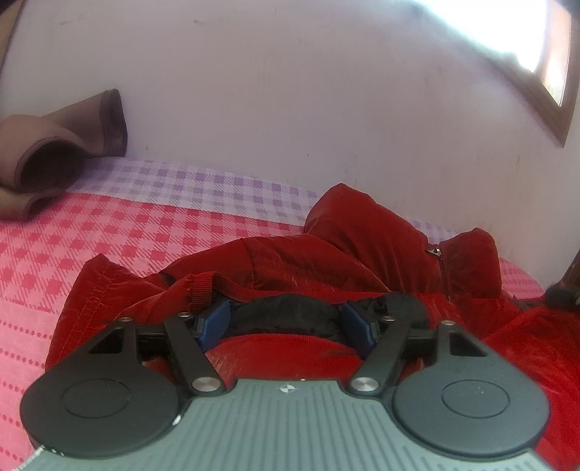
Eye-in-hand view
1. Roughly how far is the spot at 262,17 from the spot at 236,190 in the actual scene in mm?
222 millimetres
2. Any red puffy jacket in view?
yes
